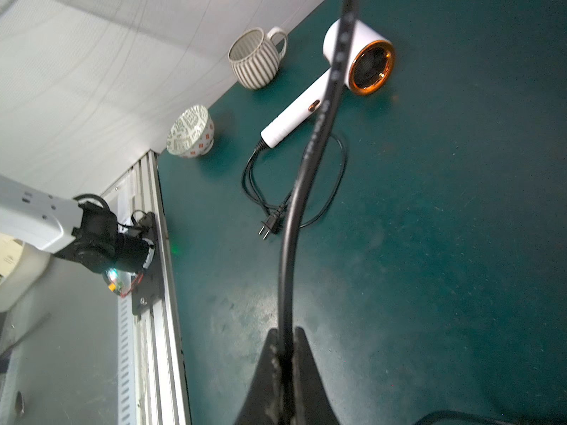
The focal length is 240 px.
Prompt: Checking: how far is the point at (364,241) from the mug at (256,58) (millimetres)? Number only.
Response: 405

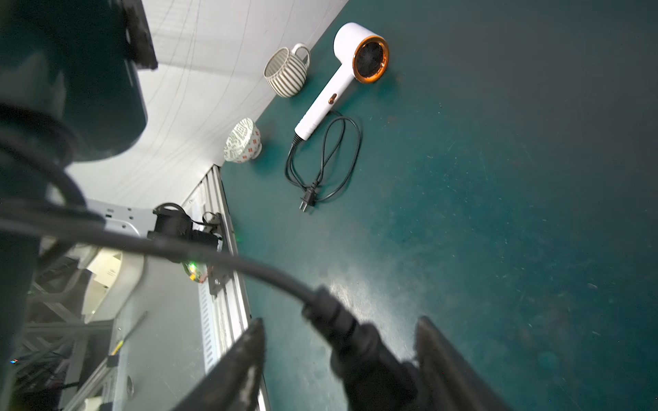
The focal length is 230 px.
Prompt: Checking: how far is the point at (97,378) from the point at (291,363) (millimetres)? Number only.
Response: 736

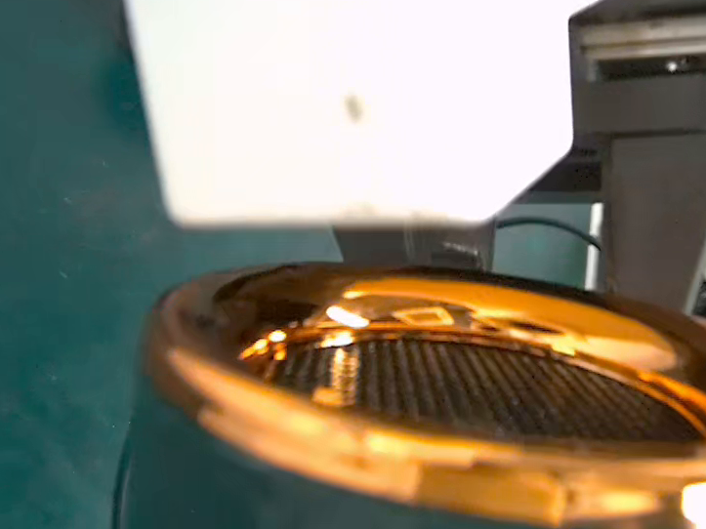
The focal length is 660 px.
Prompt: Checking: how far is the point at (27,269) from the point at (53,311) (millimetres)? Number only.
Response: 25

